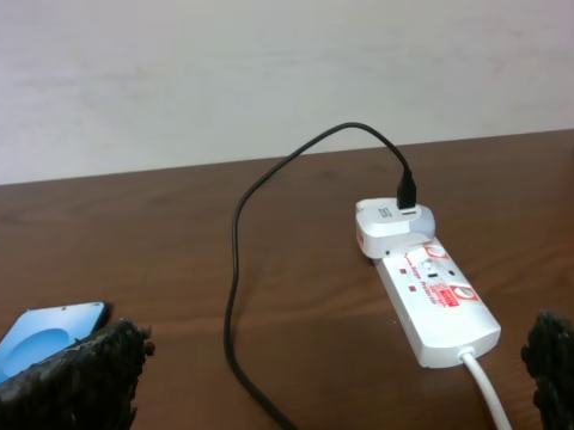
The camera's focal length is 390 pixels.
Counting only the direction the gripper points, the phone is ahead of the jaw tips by 0.171 m.
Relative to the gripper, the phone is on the left.
